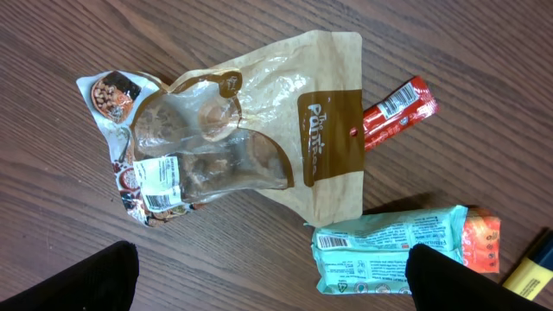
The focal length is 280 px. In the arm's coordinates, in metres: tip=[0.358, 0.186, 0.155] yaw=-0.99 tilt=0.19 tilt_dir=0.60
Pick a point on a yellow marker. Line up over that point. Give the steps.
Yellow marker: pixel (530, 276)
Spot straight below the gripper: (275, 159)
Error right in the image: about 0.240 m
Error up in the image: about -0.117 m
Image right, in the arm's axes = (cos(yaw), sin(yaw)) = (cos(-0.99), sin(-0.99)) = (0.549, -0.836)
Image up, in the arm's axes = (-sin(yaw), cos(yaw)) = (0.836, 0.549)
Move = error right * image right + error up * image up = 0.240 * (0.549, -0.836) + (-0.117) * (0.836, 0.549) = (0.034, -0.265) m
Goal = tip + move = (0.358, 0.186) + (0.034, -0.265) = (0.392, -0.079) m
Distance to move = sqrt(0.034^2 + (-0.265)^2) = 0.267 m
Lined up already (within 0.02 m)? 0.267 >= 0.02, so no
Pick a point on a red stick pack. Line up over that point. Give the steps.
Red stick pack: pixel (409, 104)
Spot straight below the gripper: (275, 159)
Error right in the image: about 0.111 m
Error up in the image: about 0.041 m
Image right, in the arm's axes = (cos(yaw), sin(yaw)) = (cos(-0.99), sin(-0.99)) = (0.549, -0.836)
Image up, in the arm's axes = (-sin(yaw), cos(yaw)) = (0.836, 0.549)
Move = error right * image right + error up * image up = 0.111 * (0.549, -0.836) + 0.041 * (0.836, 0.549) = (0.095, -0.070) m
Goal = tip + move = (0.358, 0.186) + (0.095, -0.070) = (0.453, 0.116) m
Distance to move = sqrt(0.095^2 + (-0.070)^2) = 0.118 m
Lined up already (within 0.02 m)? 0.118 >= 0.02, so no
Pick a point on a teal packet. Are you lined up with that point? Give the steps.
Teal packet: pixel (361, 246)
Spot straight below the gripper: (275, 159)
Error right in the image: about 0.074 m
Error up in the image: about -0.079 m
Image right, in the arm's axes = (cos(yaw), sin(yaw)) = (cos(-0.99), sin(-0.99)) = (0.549, -0.836)
Image up, in the arm's axes = (-sin(yaw), cos(yaw)) = (0.836, 0.549)
Move = error right * image right + error up * image up = 0.074 * (0.549, -0.836) + (-0.079) * (0.836, 0.549) = (-0.025, -0.105) m
Goal = tip + move = (0.358, 0.186) + (-0.025, -0.105) = (0.333, 0.081) m
Distance to move = sqrt((-0.025)^2 + (-0.105)^2) = 0.108 m
Lined up (within 0.02 m)? 0.108 >= 0.02, so no
